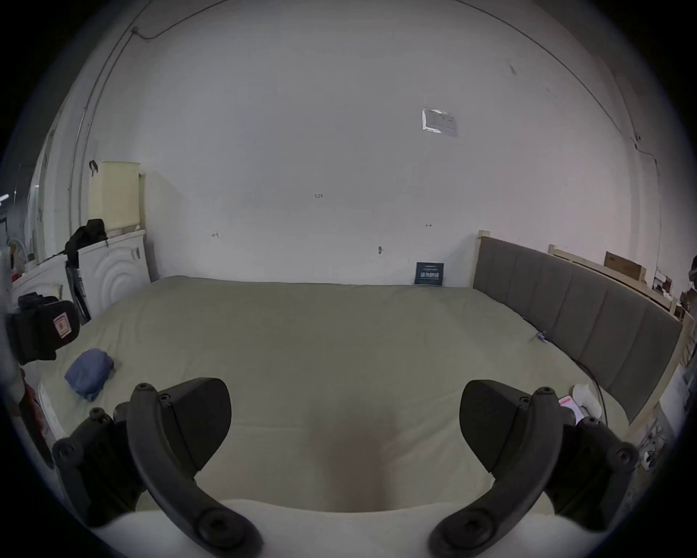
Compare the depth of the point at column 267, row 281 and the point at column 308, row 372. Which is farther?
The point at column 267, row 281

At what distance from the camera does the point at column 185, row 378 appear?
36.5cm

How far into the scene is the point at column 209, row 130, counting from the camera?
83.0cm

From the camera's point of view, which is nearer: the point at column 407, row 229 or the point at column 329, row 435?
The point at column 329, row 435

Find the distance between the point at column 319, row 164 and the camera.
95.4cm

